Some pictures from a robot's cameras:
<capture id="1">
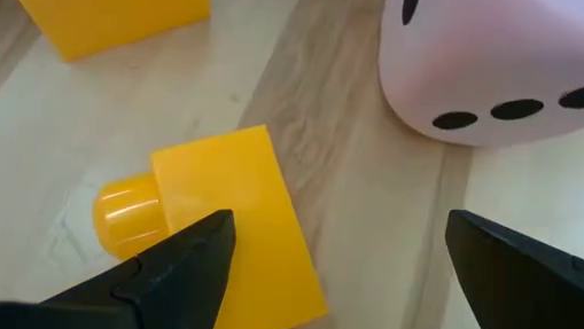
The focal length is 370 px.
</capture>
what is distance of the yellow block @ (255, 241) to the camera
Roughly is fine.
4 inches
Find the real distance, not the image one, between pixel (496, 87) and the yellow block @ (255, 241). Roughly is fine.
4 inches
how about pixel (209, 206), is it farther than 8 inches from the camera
no
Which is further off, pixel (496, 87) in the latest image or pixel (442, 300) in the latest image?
pixel (442, 300) in the latest image
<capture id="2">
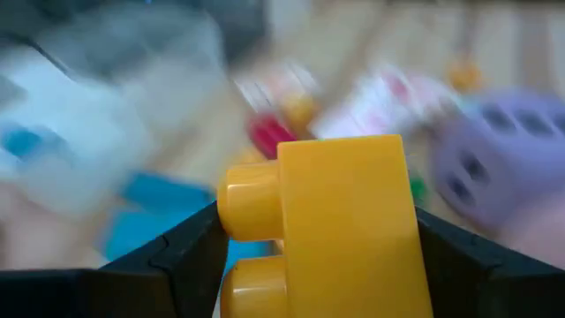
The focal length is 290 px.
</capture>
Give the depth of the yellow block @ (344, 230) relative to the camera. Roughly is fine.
3 inches
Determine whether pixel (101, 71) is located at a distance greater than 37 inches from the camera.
no
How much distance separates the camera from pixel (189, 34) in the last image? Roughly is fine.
16 inches
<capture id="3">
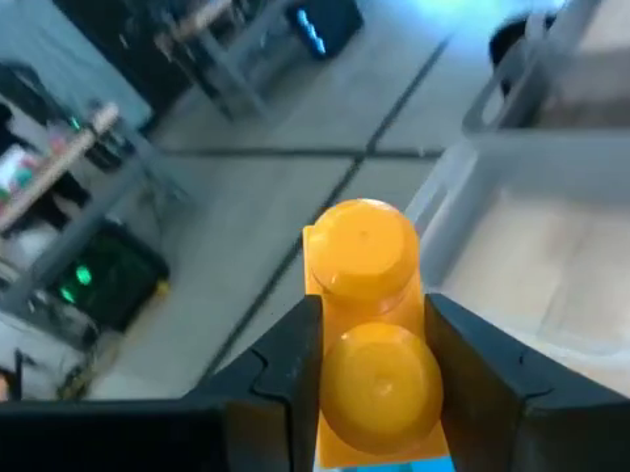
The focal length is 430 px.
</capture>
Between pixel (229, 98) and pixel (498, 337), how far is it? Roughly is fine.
158 inches
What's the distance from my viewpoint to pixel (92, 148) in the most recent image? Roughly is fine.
109 inches
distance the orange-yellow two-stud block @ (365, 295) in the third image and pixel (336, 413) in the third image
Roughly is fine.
1 inch
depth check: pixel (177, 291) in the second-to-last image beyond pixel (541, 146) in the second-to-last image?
no
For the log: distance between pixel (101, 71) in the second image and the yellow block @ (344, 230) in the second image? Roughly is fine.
19 inches
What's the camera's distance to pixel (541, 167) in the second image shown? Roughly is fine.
7 inches
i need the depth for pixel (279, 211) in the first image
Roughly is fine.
5 inches
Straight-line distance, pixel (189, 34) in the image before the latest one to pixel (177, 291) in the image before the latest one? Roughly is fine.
17 inches
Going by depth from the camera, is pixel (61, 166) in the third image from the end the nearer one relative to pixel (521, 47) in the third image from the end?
no
